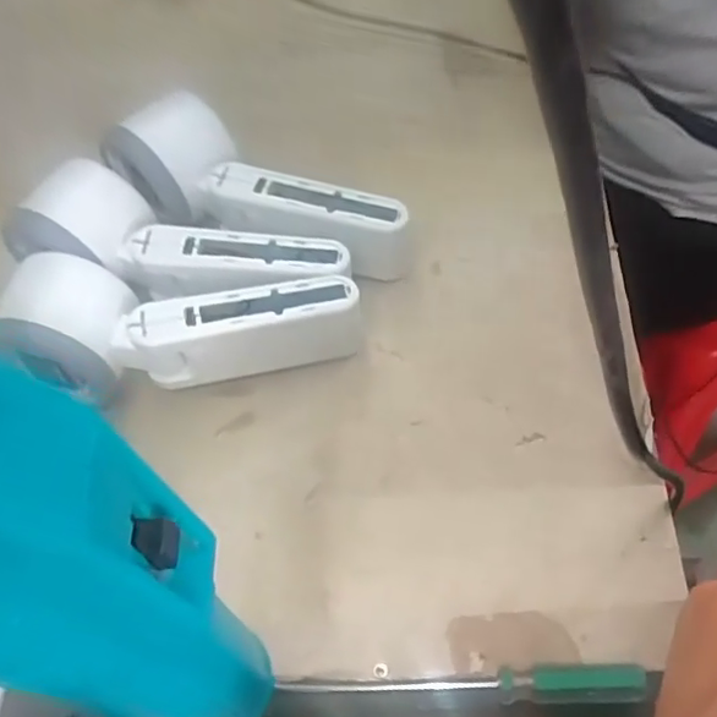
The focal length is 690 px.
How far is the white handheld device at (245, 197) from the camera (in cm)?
35.5
